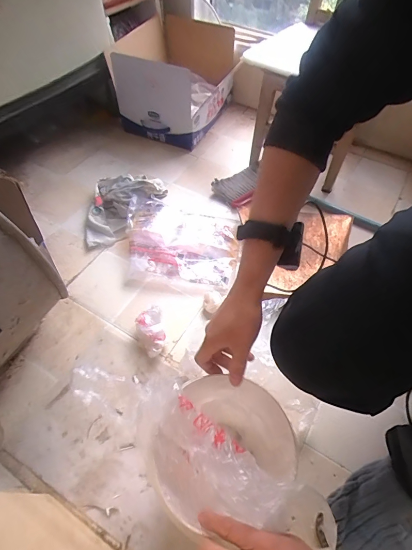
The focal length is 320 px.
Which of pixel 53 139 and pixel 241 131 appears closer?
pixel 53 139

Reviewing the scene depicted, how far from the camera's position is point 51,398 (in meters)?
0.611

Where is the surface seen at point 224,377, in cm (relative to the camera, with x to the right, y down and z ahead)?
(2.7, 14.4, 45.5)

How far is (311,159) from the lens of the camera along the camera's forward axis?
1.360 feet

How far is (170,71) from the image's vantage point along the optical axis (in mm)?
965

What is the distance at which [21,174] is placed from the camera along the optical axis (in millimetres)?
950

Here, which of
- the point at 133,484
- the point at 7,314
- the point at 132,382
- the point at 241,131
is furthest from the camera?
the point at 241,131

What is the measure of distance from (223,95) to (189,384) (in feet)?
3.469

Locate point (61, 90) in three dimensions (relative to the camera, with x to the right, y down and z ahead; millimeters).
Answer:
(-388, -493, 864)

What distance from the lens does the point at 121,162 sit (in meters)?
1.005

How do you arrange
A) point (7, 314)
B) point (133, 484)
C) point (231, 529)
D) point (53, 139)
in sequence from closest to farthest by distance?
1. point (231, 529)
2. point (7, 314)
3. point (133, 484)
4. point (53, 139)

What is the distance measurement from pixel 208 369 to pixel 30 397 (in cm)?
38.3

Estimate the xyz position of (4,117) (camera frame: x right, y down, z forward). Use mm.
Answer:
(-477, -374, 766)

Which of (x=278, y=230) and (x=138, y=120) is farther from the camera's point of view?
(x=138, y=120)

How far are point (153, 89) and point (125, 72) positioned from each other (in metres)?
0.101

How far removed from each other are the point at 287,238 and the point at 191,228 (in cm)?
41.8

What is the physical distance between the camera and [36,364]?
653 millimetres

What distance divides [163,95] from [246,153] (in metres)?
0.316

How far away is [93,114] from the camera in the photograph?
1.059m

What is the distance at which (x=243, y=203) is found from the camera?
0.895 meters

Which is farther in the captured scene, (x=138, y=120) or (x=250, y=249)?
(x=138, y=120)

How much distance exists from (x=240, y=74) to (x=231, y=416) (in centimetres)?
117.2

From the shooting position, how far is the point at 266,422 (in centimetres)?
47.0
